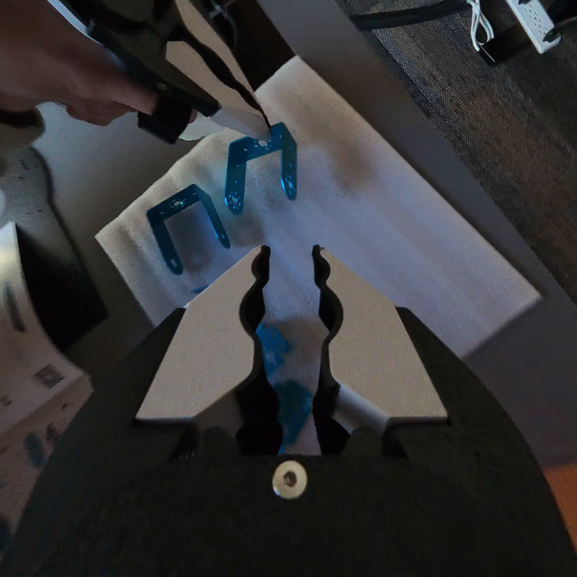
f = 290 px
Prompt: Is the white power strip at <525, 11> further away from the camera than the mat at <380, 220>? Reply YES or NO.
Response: YES.

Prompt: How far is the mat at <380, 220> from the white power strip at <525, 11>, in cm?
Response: Around 114.2 centimetres.

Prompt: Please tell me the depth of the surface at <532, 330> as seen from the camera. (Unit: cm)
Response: Around 22.6 centimetres.

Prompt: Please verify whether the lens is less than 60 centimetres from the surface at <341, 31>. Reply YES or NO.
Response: YES.

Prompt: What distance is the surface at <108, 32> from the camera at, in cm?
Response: Around 14.0 centimetres.

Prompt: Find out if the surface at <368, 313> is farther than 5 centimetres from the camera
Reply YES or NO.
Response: YES.

